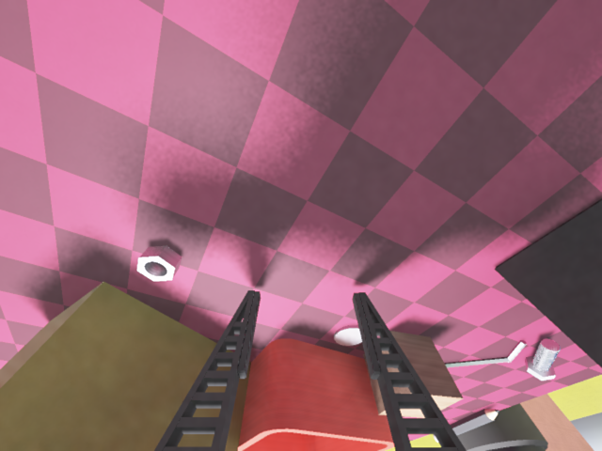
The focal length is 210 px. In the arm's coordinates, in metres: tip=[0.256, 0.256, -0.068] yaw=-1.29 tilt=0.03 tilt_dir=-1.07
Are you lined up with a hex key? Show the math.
Hex key: at (490, 360)
Going straight down, the gripper lands at: (306, 286)
Gap right in the picture ≈ 0.133 m
Gap up in the picture ≈ -0.077 m
Picture right, in the arm's axes = (cos(yaw), sin(yaw)) = (cos(-1.29), sin(-1.29)) = (0.277, -0.961)
Picture up, in the arm's axes = (-sin(yaw), cos(yaw)) = (0.961, 0.277)
Move = gap right × picture right + gap up × picture up = 0.133 × (0.277, -0.961) + (-0.077) × (0.961, 0.277) = (-0.037, -0.149) m
New position = tip + move = (0.256, 0.256) + (-0.037, -0.149) = (0.219, 0.107) m
Distance to move = √((-0.037)² + (-0.149)²) = 0.154 m
Lined up (within 0.02 m)? 0.154 ≥ 0.02, so no
